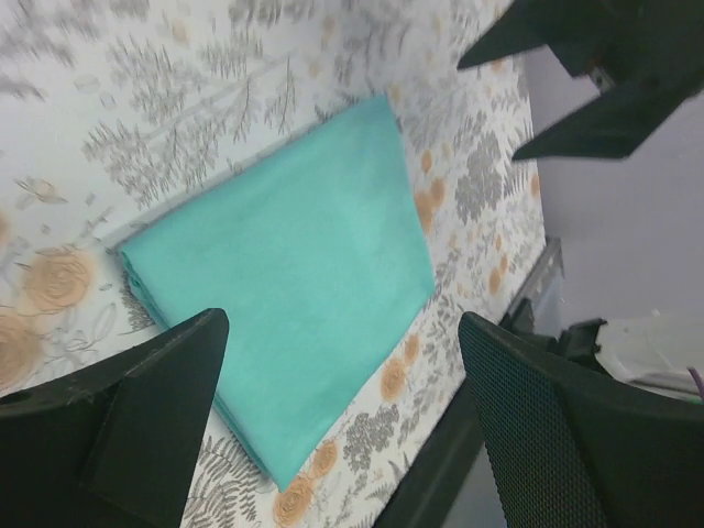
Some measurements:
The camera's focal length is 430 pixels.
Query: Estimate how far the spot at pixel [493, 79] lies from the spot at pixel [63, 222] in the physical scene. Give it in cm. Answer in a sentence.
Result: distance from the spot at pixel [63, 222] to the spot at pixel [493, 79] is roughly 54.2 cm
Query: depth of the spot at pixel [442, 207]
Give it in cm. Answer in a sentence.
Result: The spot at pixel [442, 207] sits 48.4 cm from the camera.
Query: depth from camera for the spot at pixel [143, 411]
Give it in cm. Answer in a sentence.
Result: The estimated depth of the spot at pixel [143, 411] from the camera is 9.1 cm.
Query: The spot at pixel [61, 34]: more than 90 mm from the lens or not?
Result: yep
